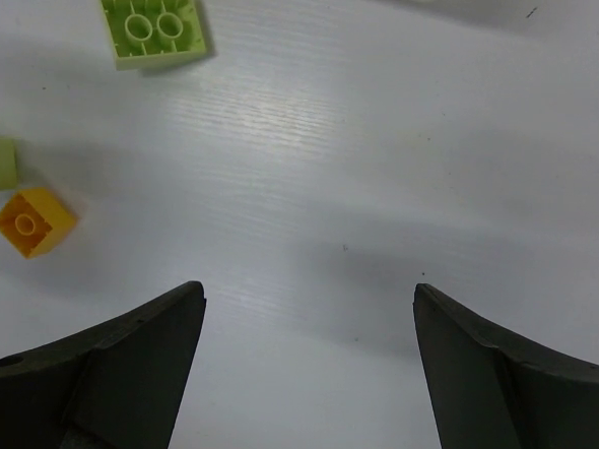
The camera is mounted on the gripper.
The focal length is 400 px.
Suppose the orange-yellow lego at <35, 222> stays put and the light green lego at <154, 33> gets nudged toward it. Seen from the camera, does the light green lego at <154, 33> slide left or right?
left
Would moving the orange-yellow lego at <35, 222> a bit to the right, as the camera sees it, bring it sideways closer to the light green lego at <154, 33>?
yes
